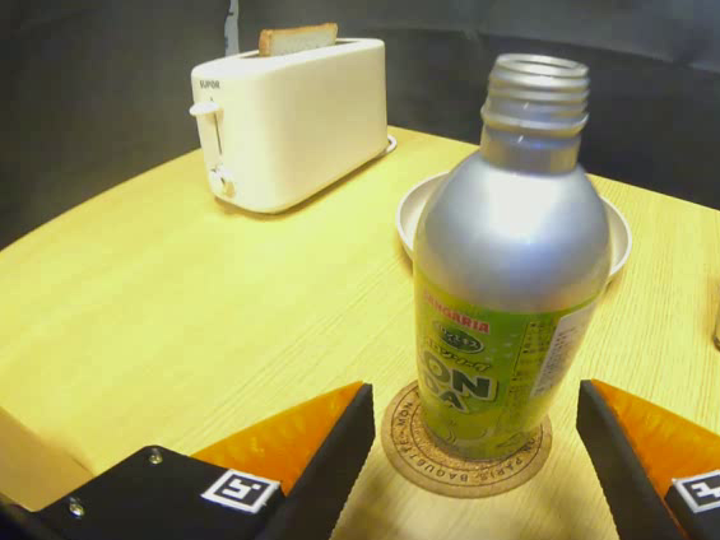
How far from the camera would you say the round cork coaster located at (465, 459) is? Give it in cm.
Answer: 18.4 cm
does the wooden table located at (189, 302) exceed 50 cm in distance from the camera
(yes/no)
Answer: no
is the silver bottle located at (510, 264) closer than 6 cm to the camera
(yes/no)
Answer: no
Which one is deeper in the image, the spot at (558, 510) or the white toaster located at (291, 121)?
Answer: the white toaster located at (291, 121)
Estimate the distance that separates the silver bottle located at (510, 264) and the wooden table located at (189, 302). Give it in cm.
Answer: 28.9 cm
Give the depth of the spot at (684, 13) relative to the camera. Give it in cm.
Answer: 29.3 cm
